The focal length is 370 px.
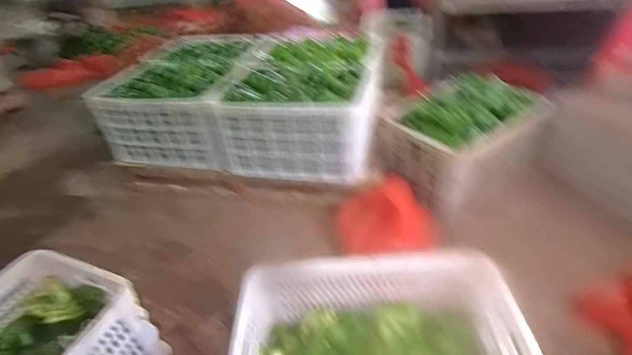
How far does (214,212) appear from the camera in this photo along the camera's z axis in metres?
1.464

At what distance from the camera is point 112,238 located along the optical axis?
1.399m

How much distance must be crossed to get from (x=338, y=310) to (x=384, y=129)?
0.669 meters

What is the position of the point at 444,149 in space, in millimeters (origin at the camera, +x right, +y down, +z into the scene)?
(401, -87, 1157)

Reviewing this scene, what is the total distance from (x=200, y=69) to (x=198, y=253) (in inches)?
28.79

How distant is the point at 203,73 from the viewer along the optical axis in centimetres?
144.9

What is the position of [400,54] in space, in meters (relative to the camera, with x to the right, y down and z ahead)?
(0.469, -0.685, 2.065)

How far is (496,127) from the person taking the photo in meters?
1.186

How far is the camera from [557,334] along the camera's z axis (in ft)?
2.906

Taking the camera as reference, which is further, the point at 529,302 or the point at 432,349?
the point at 529,302

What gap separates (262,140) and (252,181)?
22.2 cm

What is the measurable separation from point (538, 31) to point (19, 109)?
278.3 centimetres

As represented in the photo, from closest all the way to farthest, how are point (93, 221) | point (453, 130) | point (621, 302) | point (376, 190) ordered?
point (621, 302), point (453, 130), point (376, 190), point (93, 221)

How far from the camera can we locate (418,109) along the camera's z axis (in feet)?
4.060

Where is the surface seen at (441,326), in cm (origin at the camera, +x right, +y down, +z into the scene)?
(25.6, 30.3, 75.4)

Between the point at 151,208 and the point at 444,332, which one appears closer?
the point at 444,332

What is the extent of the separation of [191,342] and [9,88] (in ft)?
6.346

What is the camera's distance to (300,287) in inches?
32.82

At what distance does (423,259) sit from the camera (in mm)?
825

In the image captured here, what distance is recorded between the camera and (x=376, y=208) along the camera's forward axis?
1.241 meters

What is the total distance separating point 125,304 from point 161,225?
0.670 m

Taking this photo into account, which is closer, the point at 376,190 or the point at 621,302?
the point at 621,302

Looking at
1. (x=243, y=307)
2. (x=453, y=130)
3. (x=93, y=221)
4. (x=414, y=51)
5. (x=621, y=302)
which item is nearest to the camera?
(x=243, y=307)
